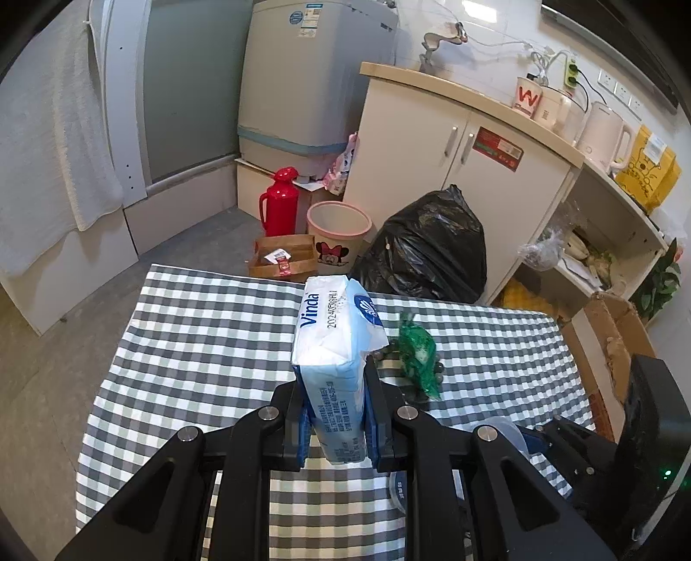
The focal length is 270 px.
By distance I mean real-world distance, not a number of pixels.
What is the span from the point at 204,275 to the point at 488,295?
3.021 feet

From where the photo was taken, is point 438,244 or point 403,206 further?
point 403,206

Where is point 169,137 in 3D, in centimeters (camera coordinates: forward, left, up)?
(76.8, 66.0, 63.1)

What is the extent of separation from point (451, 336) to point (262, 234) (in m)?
1.060

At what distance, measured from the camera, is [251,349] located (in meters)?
0.230

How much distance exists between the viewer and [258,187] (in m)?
1.105

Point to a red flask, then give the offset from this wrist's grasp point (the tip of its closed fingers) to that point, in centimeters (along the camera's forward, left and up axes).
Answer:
[280, 202], offset (75.2, 19.3, 36.4)

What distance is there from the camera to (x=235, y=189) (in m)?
1.217

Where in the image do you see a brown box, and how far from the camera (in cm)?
(283, 258), 71.6 cm

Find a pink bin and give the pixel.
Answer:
(339, 233)

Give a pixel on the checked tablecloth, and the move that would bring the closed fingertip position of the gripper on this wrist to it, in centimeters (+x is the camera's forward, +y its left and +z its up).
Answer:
(194, 345), offset (8.8, 12.9, -1.0)

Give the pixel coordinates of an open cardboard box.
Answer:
[605, 340]

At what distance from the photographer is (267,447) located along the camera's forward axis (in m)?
0.068

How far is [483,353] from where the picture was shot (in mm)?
273

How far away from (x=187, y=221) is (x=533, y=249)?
1400 mm

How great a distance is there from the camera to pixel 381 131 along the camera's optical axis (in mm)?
760

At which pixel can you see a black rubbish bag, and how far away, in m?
[427,255], 0.753 m

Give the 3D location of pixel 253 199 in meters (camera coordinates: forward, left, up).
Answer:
(1.172, 0.388, 0.461)

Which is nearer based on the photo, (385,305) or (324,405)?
(324,405)

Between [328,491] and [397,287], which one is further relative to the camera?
[397,287]

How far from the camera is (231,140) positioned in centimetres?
101.7

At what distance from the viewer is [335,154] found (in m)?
0.920

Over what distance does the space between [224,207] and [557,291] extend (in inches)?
67.52
